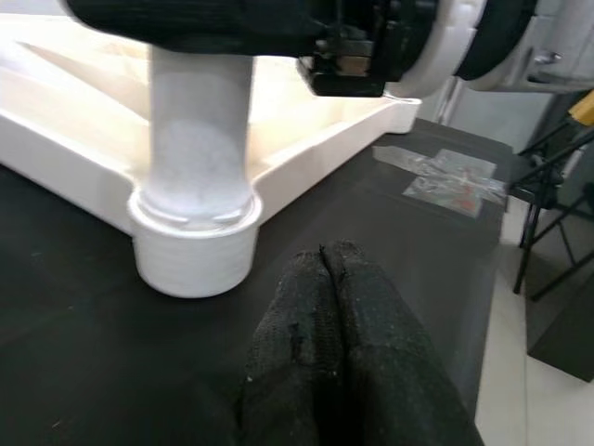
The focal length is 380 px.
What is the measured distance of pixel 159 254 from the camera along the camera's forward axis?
0.153m

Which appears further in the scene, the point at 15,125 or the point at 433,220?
the point at 433,220

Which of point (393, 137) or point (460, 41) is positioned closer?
point (460, 41)

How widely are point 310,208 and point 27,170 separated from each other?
0.554 feet

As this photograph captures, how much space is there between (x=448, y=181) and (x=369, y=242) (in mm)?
155

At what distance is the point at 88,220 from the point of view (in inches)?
7.97

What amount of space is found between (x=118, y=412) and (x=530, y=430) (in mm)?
975

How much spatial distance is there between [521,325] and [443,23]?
1.172m

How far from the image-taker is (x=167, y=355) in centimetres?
14.5

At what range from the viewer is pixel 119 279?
0.174 metres

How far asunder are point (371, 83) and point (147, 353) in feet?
0.416

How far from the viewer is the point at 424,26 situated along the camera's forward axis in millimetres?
108

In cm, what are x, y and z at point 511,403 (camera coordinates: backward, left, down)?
(-86.5, -48.2, 40.9)

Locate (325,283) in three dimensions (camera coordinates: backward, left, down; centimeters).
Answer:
(-7.7, -0.5, 1.2)

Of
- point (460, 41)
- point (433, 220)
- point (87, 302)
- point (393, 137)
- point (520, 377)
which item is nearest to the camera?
point (460, 41)

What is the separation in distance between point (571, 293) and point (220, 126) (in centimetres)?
108.0

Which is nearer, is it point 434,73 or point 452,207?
point 434,73

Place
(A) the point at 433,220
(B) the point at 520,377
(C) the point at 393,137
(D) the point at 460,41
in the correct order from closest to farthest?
(D) the point at 460,41
(A) the point at 433,220
(C) the point at 393,137
(B) the point at 520,377

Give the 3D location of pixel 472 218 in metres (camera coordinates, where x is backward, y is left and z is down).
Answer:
(-0.295, -0.134, -0.004)

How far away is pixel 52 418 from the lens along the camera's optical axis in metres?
0.120

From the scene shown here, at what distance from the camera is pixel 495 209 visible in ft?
1.035

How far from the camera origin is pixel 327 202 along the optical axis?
0.890 feet

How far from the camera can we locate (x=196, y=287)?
16.3 cm
